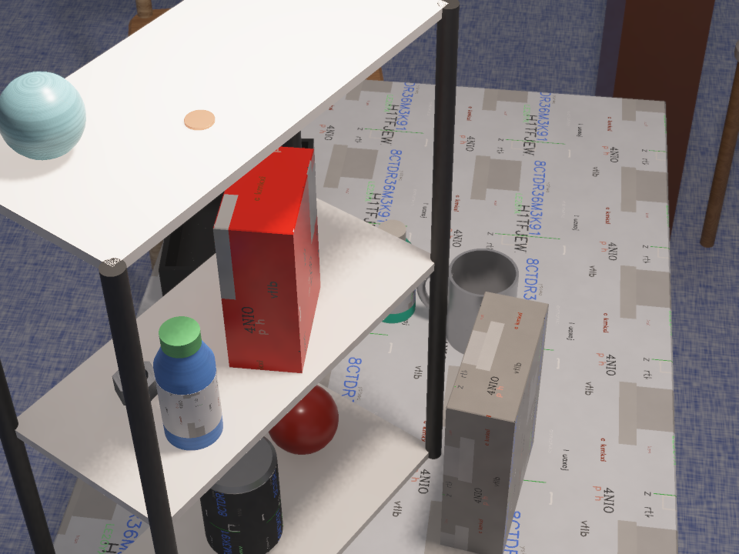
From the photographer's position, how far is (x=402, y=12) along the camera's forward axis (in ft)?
3.377

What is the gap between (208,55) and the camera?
99.1cm

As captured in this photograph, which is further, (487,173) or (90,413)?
(487,173)

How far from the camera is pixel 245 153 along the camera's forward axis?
910 millimetres

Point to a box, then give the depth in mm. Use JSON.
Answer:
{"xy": [269, 261], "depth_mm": 1037}

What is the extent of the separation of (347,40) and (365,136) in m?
0.776

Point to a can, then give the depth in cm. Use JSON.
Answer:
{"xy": [245, 505], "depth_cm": 123.9}

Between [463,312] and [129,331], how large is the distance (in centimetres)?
64.7

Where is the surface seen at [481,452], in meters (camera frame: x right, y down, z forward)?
(0.098, 0.154, 1.211)

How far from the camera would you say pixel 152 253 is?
2.395 metres

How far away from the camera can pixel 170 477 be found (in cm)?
104.5

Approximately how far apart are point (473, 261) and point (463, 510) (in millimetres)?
321

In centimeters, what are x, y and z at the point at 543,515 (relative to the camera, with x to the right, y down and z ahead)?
(16.8, 23.2, 134.5)

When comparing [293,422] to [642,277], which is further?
[642,277]

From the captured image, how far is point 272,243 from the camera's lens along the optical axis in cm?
102.4

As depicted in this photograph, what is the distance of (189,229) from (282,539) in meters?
0.469

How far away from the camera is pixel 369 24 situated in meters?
1.019

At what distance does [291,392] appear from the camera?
110.6 cm

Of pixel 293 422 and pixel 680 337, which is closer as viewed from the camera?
pixel 293 422
